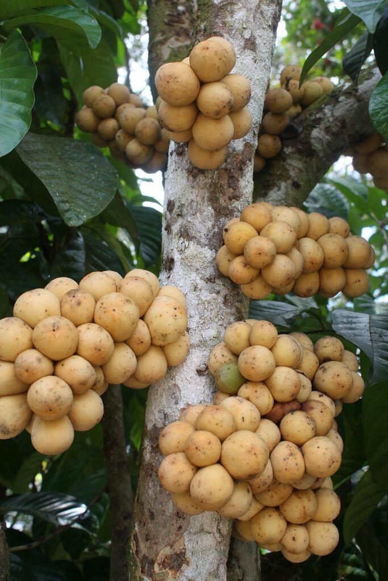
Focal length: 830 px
The estimated width of the round yellow fruit at 176,83 is 3.7 cm.
In camera coordinates, the green leaf at 71,175 has a depth of 87.0 cm.
Straight-line distance, the green leaf at 71,175 to the round yellow fruit at 176,83: 20.3 cm.
